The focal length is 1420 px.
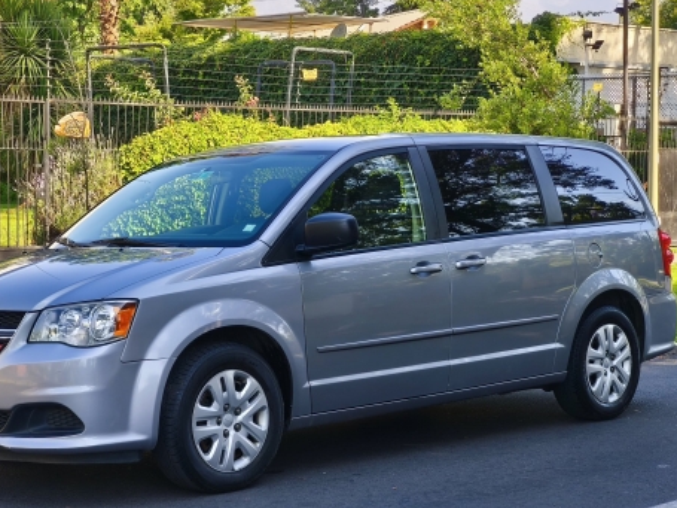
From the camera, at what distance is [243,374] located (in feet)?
22.9

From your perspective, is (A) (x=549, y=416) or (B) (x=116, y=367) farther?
(A) (x=549, y=416)

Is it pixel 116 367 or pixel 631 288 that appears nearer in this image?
pixel 116 367

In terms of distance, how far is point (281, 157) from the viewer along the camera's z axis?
26.2 feet

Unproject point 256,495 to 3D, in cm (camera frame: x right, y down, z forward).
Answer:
(-40, 118, 695)

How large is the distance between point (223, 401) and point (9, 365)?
3.46 ft

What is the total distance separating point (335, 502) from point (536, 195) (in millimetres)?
2810

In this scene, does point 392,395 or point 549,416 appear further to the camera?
point 549,416

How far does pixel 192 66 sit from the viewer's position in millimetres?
39561

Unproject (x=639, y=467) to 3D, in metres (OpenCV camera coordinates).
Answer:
(1.61, 1.14, 7.64)

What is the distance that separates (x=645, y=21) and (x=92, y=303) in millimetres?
60620

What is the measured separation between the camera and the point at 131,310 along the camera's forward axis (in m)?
6.62

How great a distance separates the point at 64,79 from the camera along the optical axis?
35025mm

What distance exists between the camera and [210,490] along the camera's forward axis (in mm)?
6868

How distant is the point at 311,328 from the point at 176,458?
103 cm

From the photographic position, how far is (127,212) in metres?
8.13

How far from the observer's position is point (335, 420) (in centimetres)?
748

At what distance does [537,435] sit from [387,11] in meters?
70.7

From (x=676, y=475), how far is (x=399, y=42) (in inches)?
1066

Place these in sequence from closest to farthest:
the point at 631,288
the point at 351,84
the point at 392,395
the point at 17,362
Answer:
1. the point at 17,362
2. the point at 392,395
3. the point at 631,288
4. the point at 351,84

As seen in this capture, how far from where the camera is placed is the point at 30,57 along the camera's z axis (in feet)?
111

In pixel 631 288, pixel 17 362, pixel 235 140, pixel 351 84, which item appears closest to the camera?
pixel 17 362

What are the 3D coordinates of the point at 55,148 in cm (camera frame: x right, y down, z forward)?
(-368, -138, 1846)
